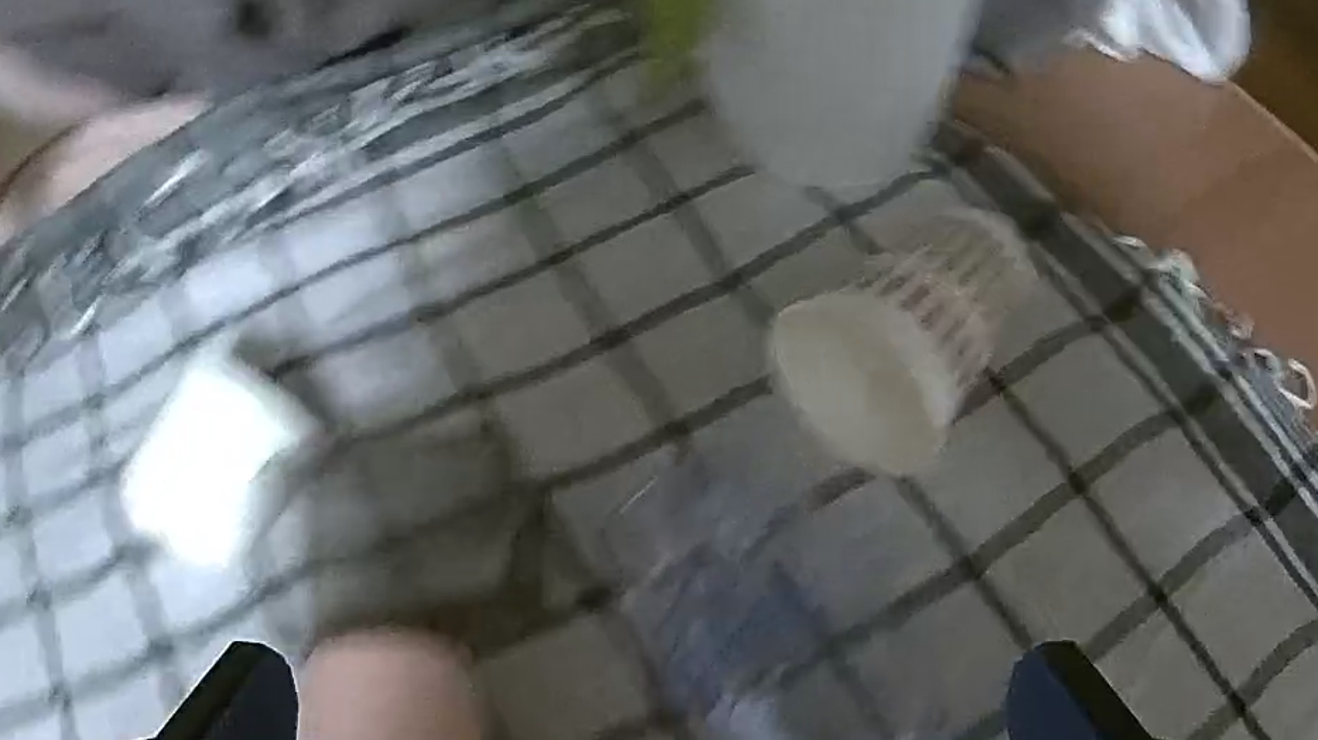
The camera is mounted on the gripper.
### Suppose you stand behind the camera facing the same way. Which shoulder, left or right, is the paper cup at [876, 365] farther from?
left

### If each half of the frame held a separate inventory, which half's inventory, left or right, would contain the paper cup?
right

